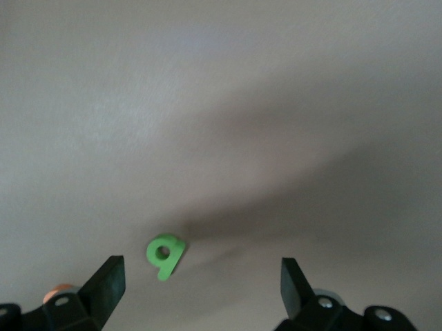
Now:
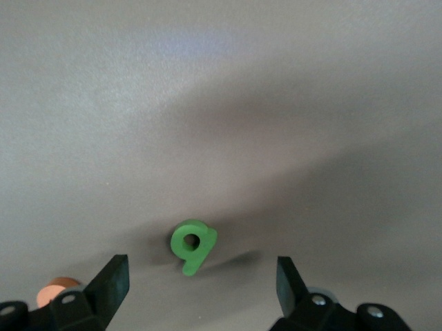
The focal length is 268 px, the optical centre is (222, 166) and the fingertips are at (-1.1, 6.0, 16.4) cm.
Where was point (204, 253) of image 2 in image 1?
[174, 262]
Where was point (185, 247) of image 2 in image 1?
[158, 257]
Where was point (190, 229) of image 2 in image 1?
[162, 242]
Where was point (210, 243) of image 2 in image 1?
[178, 253]
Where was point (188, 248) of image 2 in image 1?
[160, 257]
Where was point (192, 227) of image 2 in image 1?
[163, 241]
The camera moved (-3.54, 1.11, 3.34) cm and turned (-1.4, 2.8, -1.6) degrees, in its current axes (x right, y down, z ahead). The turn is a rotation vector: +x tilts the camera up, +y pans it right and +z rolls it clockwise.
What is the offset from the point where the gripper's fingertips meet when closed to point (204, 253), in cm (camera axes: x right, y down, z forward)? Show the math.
Match in image 1: (174, 262)
Lens distortion: small
With the camera's turn undone = (174, 262) rotated by (1.4, -2.8, 1.6) degrees = (158, 254)
Disparity in x = 158 - 204 = -46 px
Pixels from centre = 158 - 222 = -64 px
Depth = (focal length * move right - pixels from centre * move ahead) / disparity = (268 * (-3.54) - (-64) * 3.34) / (-46) = (-948.72 - (-213.76)) / (-46) = -734.96 / (-46) = 16.0 cm
Right of the camera = (x - centre x) * depth / focal length = (204 - 222) * 16.0 / 268 = -1.1 cm
Down from the camera = (y - centre y) * depth / focal length = (253 - 166) * 16.0 / 268 = 5.2 cm
Offset = (right, down, depth) - fingertips = (-1.1, 5.2, 16.0) - (-1.1, 6.0, 16.4) = (0.0, -0.8, -0.4) cm
Between the fingers? yes
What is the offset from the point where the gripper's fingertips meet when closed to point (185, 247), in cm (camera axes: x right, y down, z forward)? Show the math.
Match in image 1: (158, 257)
Lens distortion: small
With the camera's turn undone = (158, 257) rotated by (1.4, -2.8, 1.6) degrees = (142, 249)
Disparity in x = 142 - 185 = -43 px
Pixels from centre = 142 - 222 = -80 px
Depth = (focal length * move right - pixels from centre * move ahead) / disparity = (268 * (-3.54) - (-80) * 3.34) / (-43) = (-948.72 - (-267.2)) / (-43) = -681.52 / (-43) = 15.8 cm
Right of the camera = (x - centre x) * depth / focal length = (185 - 222) * 15.8 / 268 = -2.2 cm
Down from the camera = (y - centre y) * depth / focal length = (247 - 166) * 15.8 / 268 = 4.8 cm
Offset = (right, down, depth) - fingertips = (-2.2, 4.8, 15.8) - (-1.1, 6.0, 16.4) = (-1.1, -1.2, -0.6) cm
Between the fingers? maybe
